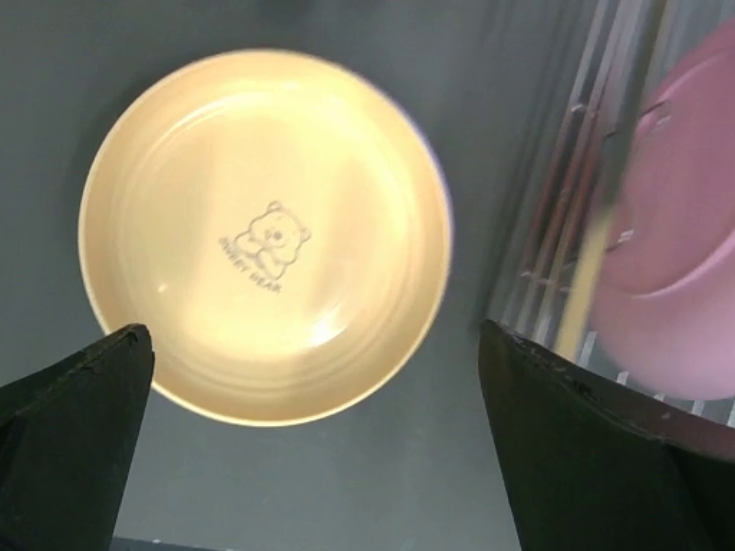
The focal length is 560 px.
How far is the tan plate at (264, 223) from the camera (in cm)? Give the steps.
Physical span ~ 19.9 cm
Edge pixels: (133, 104), (398, 369)
Span in pixels = sqrt((398 - 133)**2 + (369 - 104)**2) = 375 px
Distance = focal length * physical span / span in pixels = 560 * 19.9 / 375 = 29.7 cm
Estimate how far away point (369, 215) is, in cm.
33.3
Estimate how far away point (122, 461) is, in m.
0.126
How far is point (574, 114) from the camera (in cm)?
37.2
